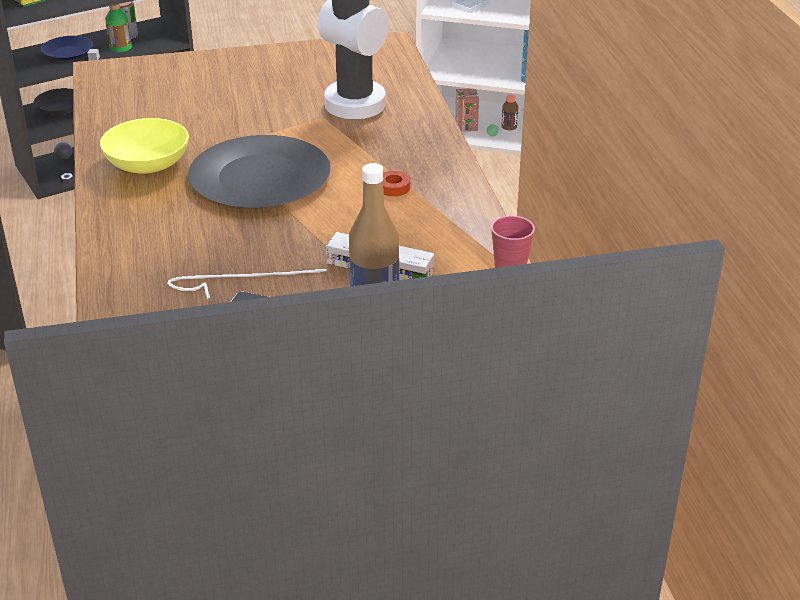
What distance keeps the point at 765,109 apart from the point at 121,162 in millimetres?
1162

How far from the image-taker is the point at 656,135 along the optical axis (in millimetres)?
2280

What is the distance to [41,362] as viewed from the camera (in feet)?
4.199

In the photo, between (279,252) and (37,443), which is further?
(279,252)

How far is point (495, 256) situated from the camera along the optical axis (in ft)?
6.784

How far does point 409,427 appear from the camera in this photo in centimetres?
144.7

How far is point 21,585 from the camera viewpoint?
8.299ft

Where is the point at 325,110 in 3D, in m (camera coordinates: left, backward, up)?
(0.155, -2.568, 0.394)

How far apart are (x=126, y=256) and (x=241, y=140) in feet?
1.356

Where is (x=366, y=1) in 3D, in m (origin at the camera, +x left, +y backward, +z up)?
(0.066, -2.420, 0.585)

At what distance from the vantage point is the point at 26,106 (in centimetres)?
378.5

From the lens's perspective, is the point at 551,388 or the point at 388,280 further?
the point at 388,280

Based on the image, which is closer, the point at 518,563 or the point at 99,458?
the point at 99,458

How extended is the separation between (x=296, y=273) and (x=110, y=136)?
561 mm

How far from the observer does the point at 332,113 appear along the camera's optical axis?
8.346 ft

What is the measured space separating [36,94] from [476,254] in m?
2.619

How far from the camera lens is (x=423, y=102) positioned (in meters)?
2.596
